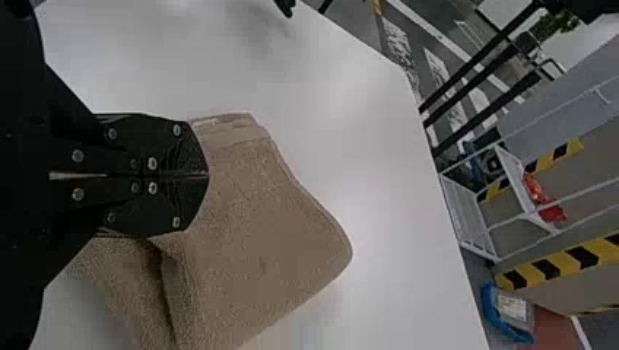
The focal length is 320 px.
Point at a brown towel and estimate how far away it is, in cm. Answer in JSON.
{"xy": [260, 251], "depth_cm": 26.3}
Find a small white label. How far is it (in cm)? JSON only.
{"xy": [513, 305], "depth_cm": 174.3}
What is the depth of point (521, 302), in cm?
175.2
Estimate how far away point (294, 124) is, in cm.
43.6
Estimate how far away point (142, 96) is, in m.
0.32
